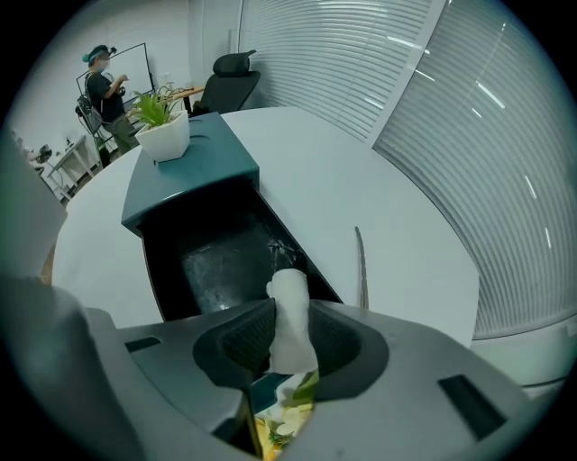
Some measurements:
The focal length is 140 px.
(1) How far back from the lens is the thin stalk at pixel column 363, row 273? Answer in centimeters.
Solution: 17.4 cm
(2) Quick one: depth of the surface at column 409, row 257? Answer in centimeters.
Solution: 20.7 cm
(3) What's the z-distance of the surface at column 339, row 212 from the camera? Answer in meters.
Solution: 0.222 m
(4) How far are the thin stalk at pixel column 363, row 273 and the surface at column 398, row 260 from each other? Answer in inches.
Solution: 3.4 in
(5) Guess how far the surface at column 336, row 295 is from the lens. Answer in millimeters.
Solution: 110 mm
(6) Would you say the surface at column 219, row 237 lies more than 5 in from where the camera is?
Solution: yes
